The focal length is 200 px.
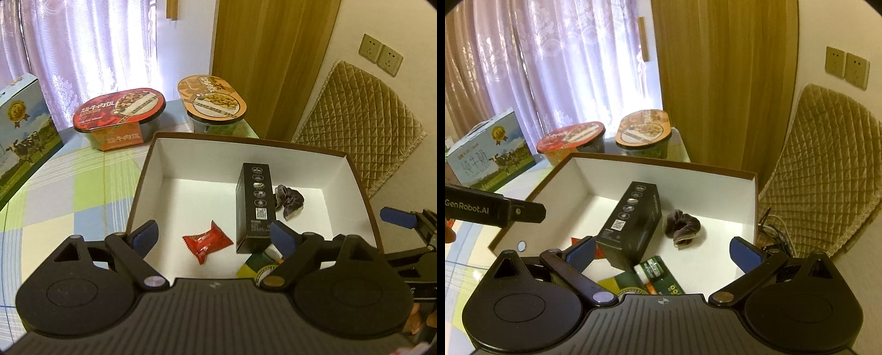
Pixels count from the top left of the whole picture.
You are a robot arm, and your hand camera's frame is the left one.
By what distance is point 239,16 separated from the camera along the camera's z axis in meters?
0.417

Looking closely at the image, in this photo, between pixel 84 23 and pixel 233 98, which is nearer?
pixel 233 98

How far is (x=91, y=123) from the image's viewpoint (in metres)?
0.338

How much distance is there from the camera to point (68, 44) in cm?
77.5

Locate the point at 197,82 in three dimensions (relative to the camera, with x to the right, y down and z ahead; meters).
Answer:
(-0.041, -0.222, 0.459)

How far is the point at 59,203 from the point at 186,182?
0.268 m

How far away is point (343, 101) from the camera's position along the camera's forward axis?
23.40 inches

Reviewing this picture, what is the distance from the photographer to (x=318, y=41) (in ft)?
1.876

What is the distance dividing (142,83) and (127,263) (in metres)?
1.366

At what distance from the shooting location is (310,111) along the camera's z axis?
0.743 m

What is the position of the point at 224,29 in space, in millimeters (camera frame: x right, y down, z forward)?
(26, -379, 437)

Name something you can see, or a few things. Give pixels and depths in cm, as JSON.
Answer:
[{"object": "long black product box", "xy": [255, 202], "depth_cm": 27.5}, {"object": "red-lidded tub", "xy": [120, 112], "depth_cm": 36.2}, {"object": "brown cardboard box", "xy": [358, 186], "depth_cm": 27.6}, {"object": "red snack packet", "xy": [208, 241], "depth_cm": 28.7}, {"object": "dark fabric scrunchie", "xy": [290, 201], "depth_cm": 33.8}, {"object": "checked tablecloth", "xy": [62, 191], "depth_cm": 33.6}]

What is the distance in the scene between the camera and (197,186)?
0.378 meters

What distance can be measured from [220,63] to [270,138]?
0.484 metres

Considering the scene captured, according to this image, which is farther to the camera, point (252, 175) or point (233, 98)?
point (233, 98)

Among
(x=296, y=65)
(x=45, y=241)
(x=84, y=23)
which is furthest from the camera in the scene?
(x=84, y=23)

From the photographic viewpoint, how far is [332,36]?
56.2cm

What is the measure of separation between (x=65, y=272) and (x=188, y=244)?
0.243 meters
